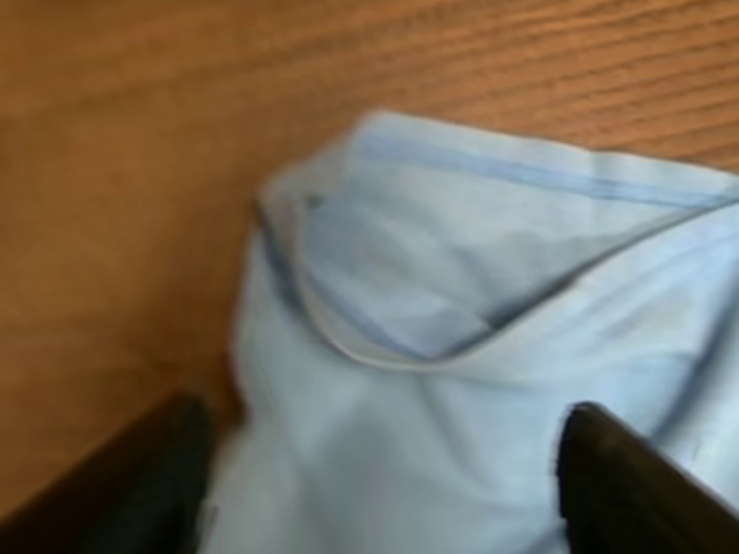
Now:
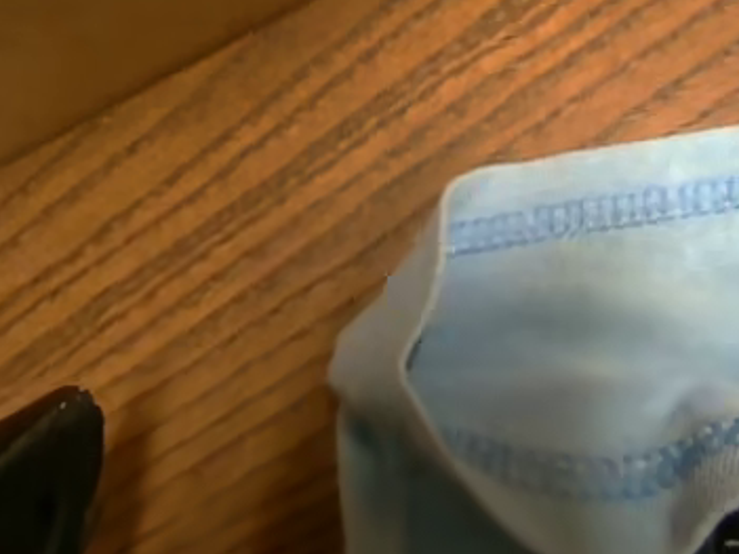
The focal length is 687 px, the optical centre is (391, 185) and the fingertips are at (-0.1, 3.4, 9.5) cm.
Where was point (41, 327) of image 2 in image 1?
[102, 85]
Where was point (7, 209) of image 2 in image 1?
[98, 8]
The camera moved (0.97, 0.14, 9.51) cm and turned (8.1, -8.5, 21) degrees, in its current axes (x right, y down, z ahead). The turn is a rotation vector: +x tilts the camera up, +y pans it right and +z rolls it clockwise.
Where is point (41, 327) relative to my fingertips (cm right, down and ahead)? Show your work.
Match in image 1: (102, 85)
Lens distortion: small
Corrected for the turn = (102, 85) rotated by (-8.1, 8.5, -21) degrees = (216, 270)
Shift in x = 216 - 41 = 175 px
Pixels from centre = 216 - 391 = -175 px
Depth = (focal length * move right - pixels from centre * move ahead) / shift = (687 * 0.97 - (-175) * 9.51) / 175 = (666.39 - (-1664.25)) / 175 = 2330.64 / 175 = 13.3 cm
Right of the camera = (x - centre x) * depth / focal length = (41 - 391) * 13.3 / 687 = -6.8 cm
Down from the camera = (y - centre y) * depth / focal length = (327 - 185) * 13.3 / 687 = 2.7 cm
Offset = (right, down, depth) - fingertips = (-6.8, 2.7, 13.3) - (-0.1, 3.4, 9.5) = (-6.7, -0.7, 3.8) cm
Would closing now pinch that exact spot? no
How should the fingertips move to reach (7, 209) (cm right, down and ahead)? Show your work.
Match in image 1: (98, 8)
Lens distortion: small
Corrected for the turn = (98, 8) rotated by (-8.1, 8.5, -21) degrees = (190, 203)
Shift in x = 190 - 7 = 183 px
Pixels from centre = 190 - 391 = -201 px
Depth = (focal length * move right - pixels from centre * move ahead) / shift = (687 * 0.97 - (-201) * 9.51) / 183 = (666.39 - (-1911.51)) / 183 = 2577.9 / 183 = 14.1 cm
Right of the camera = (x - centre x) * depth / focal length = (7 - 391) * 14.1 / 687 = -7.9 cm
Down from the camera = (y - centre y) * depth / focal length = (209 - 185) * 14.1 / 687 = 0.5 cm
Offset = (right, down, depth) - fingertips = (-7.9, 0.5, 14.1) - (-0.1, 3.4, 9.5) = (-7.8, -2.9, 4.6) cm
Would closing now pinch that exact spot? no
